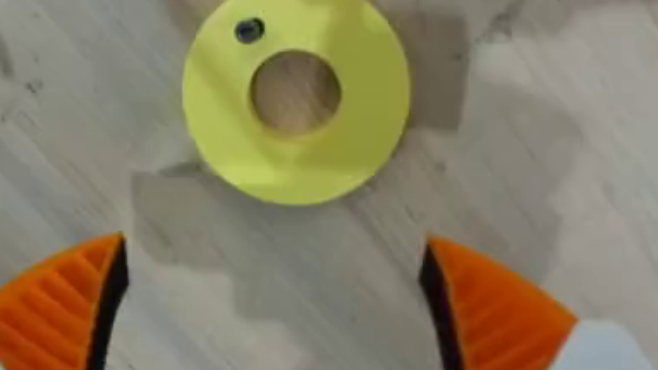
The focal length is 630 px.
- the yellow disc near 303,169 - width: 3.4 inches
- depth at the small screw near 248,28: 9.4 inches
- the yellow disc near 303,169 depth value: 10.1 inches
